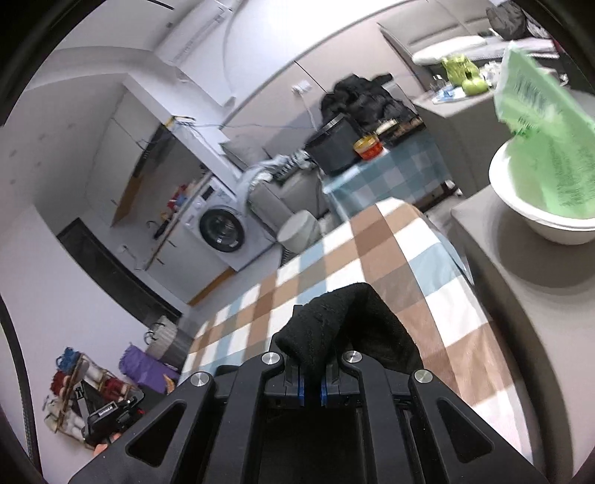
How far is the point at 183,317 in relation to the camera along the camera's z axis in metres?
2.841

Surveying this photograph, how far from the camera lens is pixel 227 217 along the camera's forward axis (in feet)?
6.637

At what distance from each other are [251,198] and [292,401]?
1840 millimetres

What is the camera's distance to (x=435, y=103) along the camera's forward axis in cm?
48.7

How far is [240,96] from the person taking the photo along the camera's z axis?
1.928 m

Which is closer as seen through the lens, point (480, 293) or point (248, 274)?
point (480, 293)

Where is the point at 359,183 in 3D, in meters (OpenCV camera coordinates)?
(0.222, -0.308, 0.888)

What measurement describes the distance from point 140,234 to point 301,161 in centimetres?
265.3

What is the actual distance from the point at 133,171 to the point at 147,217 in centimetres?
78.2

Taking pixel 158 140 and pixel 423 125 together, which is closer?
pixel 423 125

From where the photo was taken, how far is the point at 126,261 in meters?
2.453

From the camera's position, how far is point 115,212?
219.5 centimetres

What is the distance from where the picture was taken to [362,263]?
33.5 centimetres

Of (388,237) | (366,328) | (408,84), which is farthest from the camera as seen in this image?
(408,84)

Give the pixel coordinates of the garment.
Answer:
[353,328]

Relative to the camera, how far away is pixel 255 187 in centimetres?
173.3

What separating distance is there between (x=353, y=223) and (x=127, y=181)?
286.1 centimetres

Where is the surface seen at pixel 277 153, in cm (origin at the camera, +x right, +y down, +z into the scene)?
(-29.8, -111.3, 222.1)
